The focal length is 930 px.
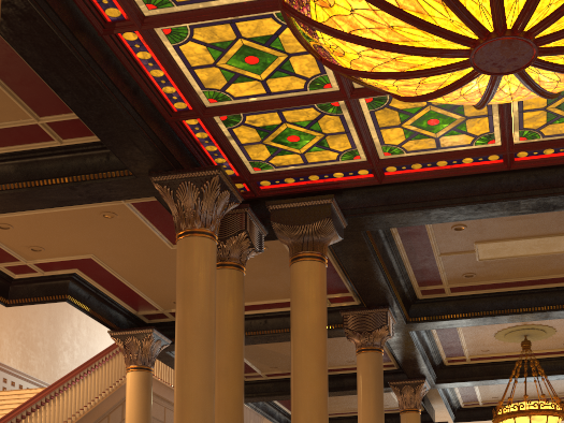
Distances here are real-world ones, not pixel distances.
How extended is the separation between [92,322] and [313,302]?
1701 centimetres

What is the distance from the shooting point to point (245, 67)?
25.3ft

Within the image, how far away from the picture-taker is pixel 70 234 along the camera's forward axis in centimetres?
1079

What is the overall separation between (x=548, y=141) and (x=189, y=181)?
3.25 m

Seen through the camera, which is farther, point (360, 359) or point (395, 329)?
point (395, 329)

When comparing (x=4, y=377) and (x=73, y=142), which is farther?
(x=4, y=377)

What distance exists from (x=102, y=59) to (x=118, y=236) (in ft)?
12.3

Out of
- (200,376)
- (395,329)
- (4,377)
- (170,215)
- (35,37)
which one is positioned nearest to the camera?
(35,37)

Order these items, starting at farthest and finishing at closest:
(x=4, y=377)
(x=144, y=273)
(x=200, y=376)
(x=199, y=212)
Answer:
(x=4, y=377) → (x=144, y=273) → (x=199, y=212) → (x=200, y=376)

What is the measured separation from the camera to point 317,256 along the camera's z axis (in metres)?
9.10

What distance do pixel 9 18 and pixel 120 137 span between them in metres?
1.62

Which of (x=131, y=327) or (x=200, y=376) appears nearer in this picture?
(x=200, y=376)

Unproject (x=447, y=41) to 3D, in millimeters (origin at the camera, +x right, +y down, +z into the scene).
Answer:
(1060, -1080, 6370)

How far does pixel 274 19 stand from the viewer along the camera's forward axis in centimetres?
716

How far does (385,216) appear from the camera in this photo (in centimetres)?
954

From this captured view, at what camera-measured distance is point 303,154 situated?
898cm

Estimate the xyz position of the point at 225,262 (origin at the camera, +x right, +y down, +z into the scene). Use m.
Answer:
(-0.55, 0.50, 9.28)

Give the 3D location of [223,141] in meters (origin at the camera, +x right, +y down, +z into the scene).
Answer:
(-0.51, -0.59, 8.73)

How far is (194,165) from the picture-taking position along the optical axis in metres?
9.03

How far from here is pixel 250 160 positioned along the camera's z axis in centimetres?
911

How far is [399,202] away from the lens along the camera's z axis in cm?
946

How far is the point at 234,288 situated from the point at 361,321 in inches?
132

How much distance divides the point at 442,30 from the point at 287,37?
145 cm
